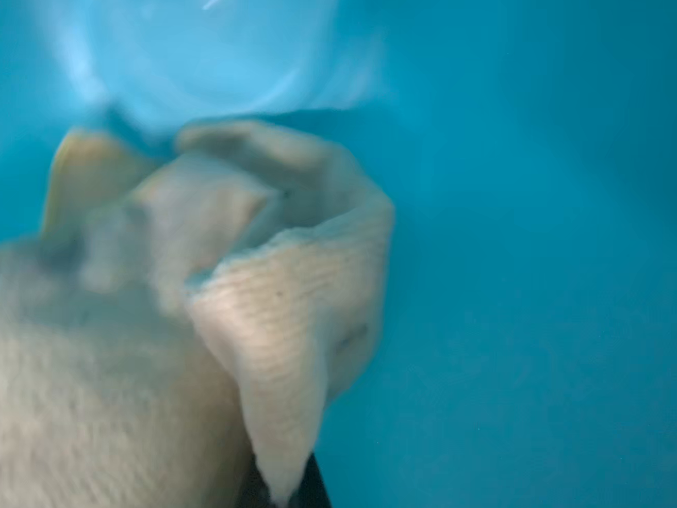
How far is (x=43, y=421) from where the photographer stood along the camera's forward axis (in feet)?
0.193

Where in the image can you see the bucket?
(555, 212)

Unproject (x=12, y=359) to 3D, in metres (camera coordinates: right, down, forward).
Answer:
(-0.067, 0.020, 0.062)

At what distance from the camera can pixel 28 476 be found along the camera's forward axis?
0.056 meters

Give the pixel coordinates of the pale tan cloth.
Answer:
(276, 317)

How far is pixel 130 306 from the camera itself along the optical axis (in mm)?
78

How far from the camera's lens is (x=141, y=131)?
153mm

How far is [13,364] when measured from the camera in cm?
6.1

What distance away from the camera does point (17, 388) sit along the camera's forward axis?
0.060 m

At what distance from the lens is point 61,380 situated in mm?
62

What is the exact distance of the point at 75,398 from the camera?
62 millimetres
